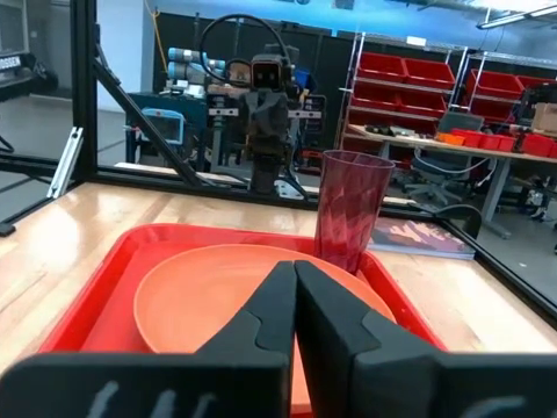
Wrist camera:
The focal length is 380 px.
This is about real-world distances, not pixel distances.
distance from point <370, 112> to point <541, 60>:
192 cm.
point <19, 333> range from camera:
31 cm.
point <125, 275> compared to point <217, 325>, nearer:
Point <217, 325>.
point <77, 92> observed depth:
66 cm.
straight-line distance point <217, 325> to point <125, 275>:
14 cm.
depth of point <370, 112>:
373 cm.
